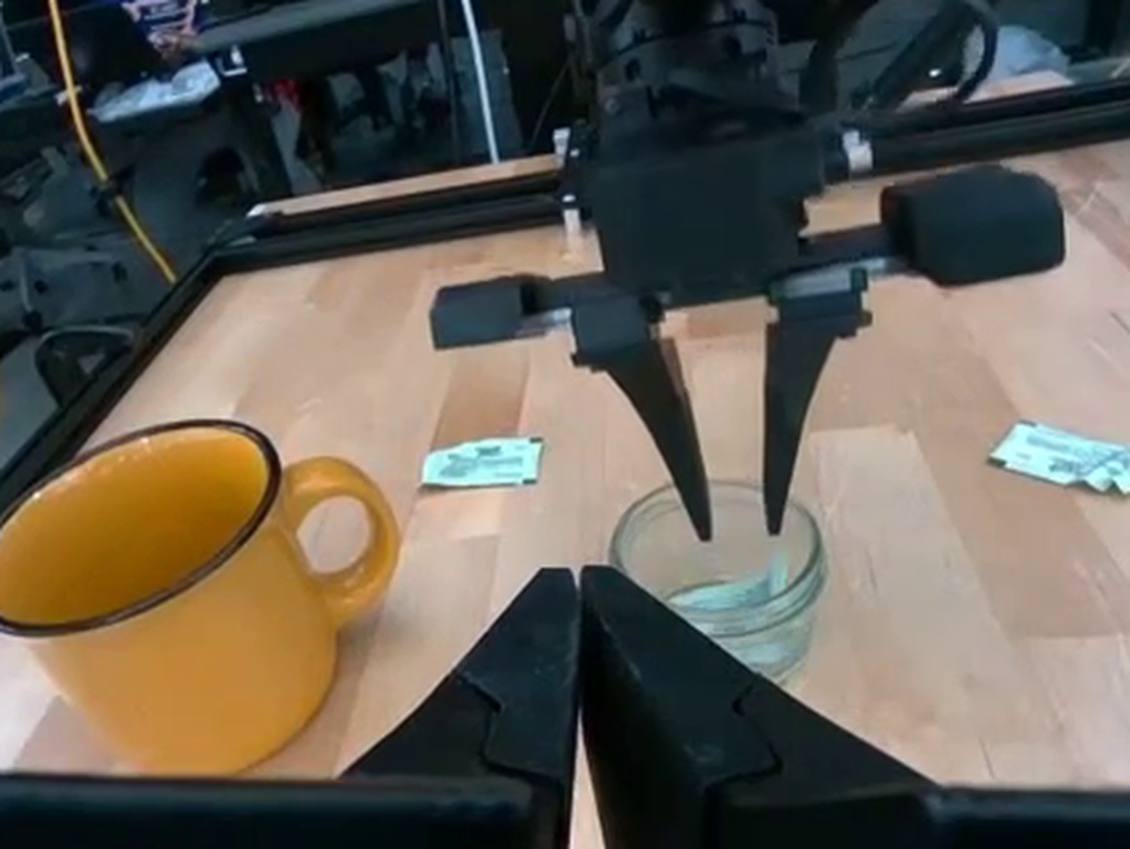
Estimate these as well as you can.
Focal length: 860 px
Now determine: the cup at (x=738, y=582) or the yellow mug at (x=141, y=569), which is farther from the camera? the yellow mug
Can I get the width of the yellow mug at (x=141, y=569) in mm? 117 millimeters
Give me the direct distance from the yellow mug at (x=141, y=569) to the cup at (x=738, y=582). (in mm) 234 millimeters
